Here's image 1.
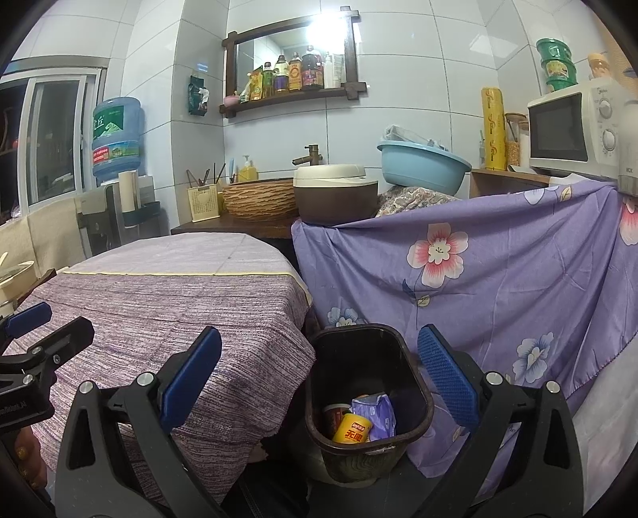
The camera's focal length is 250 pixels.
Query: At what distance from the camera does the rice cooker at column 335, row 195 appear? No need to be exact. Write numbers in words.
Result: Sixty-eight centimetres
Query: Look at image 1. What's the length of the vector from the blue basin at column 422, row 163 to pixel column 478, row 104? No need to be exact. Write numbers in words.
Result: Sixty-four centimetres
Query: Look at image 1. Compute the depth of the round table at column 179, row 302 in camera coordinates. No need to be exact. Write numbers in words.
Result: Thirty-five centimetres
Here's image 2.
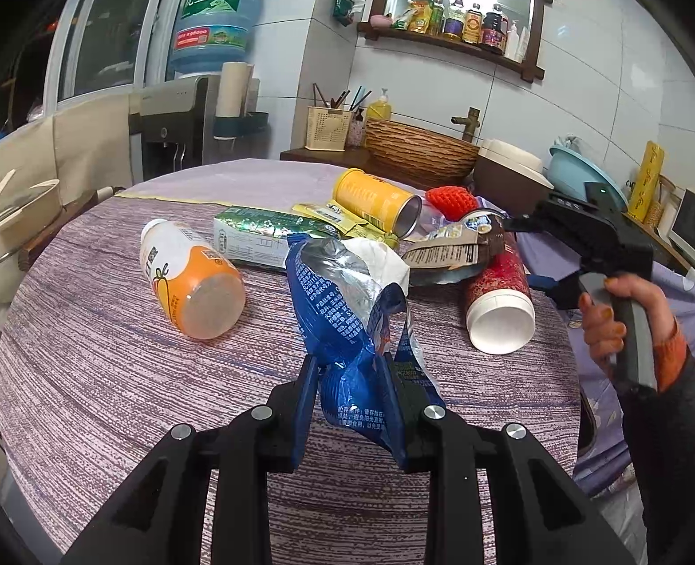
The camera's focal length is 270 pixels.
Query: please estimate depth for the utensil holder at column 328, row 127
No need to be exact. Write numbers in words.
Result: Eighty-one centimetres
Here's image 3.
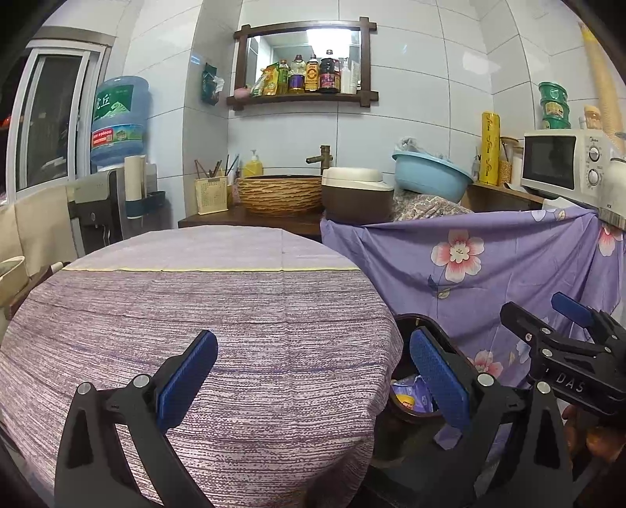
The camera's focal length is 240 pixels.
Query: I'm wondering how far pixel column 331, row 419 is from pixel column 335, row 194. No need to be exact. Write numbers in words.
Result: Sixty-six centimetres
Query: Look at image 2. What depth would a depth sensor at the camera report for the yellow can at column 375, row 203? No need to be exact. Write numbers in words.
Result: Thirty-four centimetres
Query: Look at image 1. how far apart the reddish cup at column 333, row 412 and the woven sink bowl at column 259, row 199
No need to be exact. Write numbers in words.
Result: Seventy centimetres
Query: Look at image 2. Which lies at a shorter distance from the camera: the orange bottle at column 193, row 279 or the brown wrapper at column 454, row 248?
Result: The orange bottle
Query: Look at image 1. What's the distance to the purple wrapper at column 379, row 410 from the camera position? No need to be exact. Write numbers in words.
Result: Forty-eight centimetres
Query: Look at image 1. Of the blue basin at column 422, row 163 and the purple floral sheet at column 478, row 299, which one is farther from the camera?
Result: The blue basin
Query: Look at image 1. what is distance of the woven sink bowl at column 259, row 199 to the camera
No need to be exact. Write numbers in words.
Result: Eighty-one centimetres
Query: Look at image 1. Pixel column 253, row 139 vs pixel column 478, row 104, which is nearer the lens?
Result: Pixel column 478, row 104
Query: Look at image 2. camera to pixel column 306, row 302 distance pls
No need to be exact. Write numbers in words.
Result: Twelve centimetres
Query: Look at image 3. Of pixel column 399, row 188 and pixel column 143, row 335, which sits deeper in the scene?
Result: Pixel column 399, row 188
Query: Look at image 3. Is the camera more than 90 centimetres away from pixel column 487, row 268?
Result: No
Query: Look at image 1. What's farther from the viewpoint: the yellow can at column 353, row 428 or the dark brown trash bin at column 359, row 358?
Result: The dark brown trash bin
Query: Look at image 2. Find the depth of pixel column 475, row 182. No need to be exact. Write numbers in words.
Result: Sixty-six centimetres
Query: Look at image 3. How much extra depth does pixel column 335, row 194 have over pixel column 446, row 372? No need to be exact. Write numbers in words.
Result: Sixty-six centimetres
